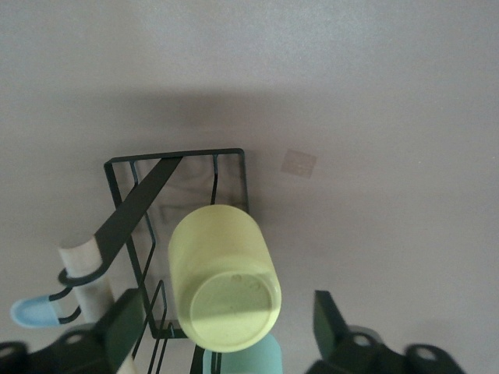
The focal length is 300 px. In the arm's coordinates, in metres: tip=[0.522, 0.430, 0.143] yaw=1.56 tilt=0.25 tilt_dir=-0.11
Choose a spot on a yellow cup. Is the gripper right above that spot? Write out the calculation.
Yellow cup: pixel (222, 280)
Going straight down, the gripper lands at: (231, 297)
Gap right in the image: about -0.004 m
Gap up in the image: about 0.012 m
Image right, in the arm's axes = (cos(yaw), sin(yaw)) = (cos(1.56), sin(1.56)) = (0.011, 1.000)
Image up, in the arm's axes = (-sin(yaw), cos(yaw)) = (-1.000, 0.011)
Move = gap right * image right + gap up * image up = -0.004 * (0.011, 1.000) + 0.012 * (-1.000, 0.011) = (-0.012, -0.004) m
New position = tip + move = (0.522, 0.430) + (-0.012, -0.004) = (0.510, 0.426) m
Distance to move = sqrt((-0.012)^2 + (-0.004)^2) = 0.013 m
Lined up (within 0.02 m)? 0.013 < 0.02, so yes
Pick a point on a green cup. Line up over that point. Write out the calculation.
Green cup: pixel (243, 361)
Going straight down, the gripper lands at: (231, 297)
Gap right in the image: about 0.002 m
Gap up in the image: about -0.108 m
Image right, in the arm's axes = (cos(yaw), sin(yaw)) = (cos(1.56), sin(1.56)) = (0.011, 1.000)
Image up, in the arm's axes = (-sin(yaw), cos(yaw)) = (-1.000, 0.011)
Move = gap right * image right + gap up * image up = 0.002 * (0.011, 1.000) + (-0.108) * (-1.000, 0.011) = (0.108, 0.001) m
New position = tip + move = (0.522, 0.430) + (0.108, 0.001) = (0.630, 0.431) m
Distance to move = sqrt(0.108^2 + 0.001^2) = 0.108 m
Lined up before moving (within 0.02 m)? 0.108 >= 0.02, so no
